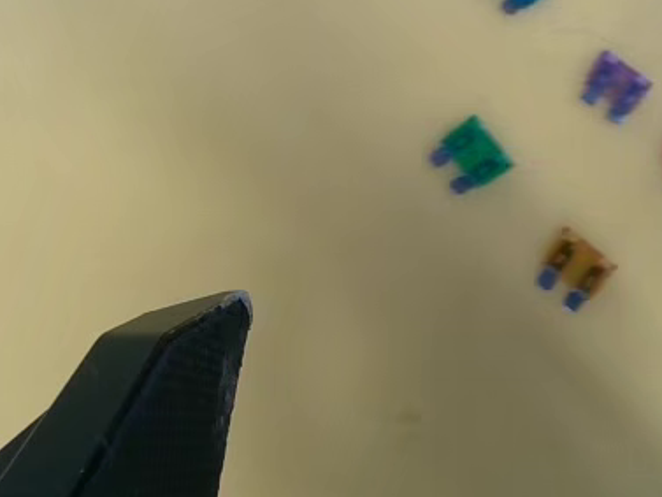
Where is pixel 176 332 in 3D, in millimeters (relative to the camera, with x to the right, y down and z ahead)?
(-17, 9, 81)

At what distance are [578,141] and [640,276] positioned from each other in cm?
4.4

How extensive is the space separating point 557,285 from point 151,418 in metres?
0.140

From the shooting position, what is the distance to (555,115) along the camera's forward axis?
0.203 meters

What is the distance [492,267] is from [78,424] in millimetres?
137

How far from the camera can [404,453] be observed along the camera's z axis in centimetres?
16.7

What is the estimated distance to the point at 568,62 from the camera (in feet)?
0.684

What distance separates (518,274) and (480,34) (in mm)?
76

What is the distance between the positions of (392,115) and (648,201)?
3.19 inches

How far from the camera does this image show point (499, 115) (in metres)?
0.201

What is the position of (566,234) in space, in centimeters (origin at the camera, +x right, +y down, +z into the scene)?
(6.7, -0.4, 19.1)

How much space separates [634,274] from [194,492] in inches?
5.93

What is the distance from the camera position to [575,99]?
20.5 cm

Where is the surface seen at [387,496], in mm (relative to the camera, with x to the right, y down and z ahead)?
(13, 58, 162)

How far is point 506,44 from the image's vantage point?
208 mm

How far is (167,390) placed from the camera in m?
0.076

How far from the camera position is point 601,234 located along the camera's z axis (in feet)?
0.632

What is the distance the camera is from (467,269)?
0.609 feet
